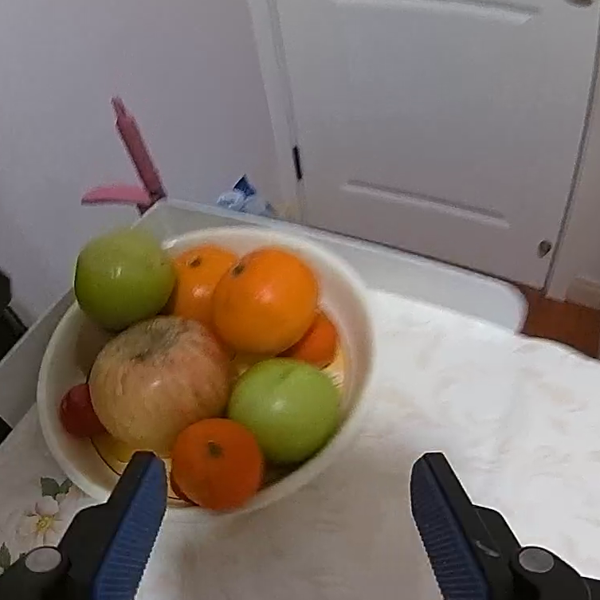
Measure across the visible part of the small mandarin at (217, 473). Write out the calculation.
Actual size ≈ 4.0 cm
Edge pixels: (217, 417), (217, 511)
Apparent size = 511 - 417 = 94 px
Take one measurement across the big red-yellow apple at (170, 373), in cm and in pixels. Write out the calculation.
Actual size ≈ 6.8 cm
Edge pixels: (101, 424), (217, 340)
Apparent size = sqrt((217 - 101)^2 + (424 - 340)^2) = 143 px
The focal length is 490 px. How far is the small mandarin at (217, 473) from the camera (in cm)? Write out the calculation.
Distance = focal length * actual size / apparent size = 490 * 4.0 / 94 = 20.9 cm
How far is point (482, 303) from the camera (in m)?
0.274
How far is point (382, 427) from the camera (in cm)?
25.5
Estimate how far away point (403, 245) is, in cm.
140.4
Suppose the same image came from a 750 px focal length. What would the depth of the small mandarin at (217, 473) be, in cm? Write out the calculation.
Distance = focal length * actual size / apparent size = 750 * 4.0 / 94 = 31.9 cm
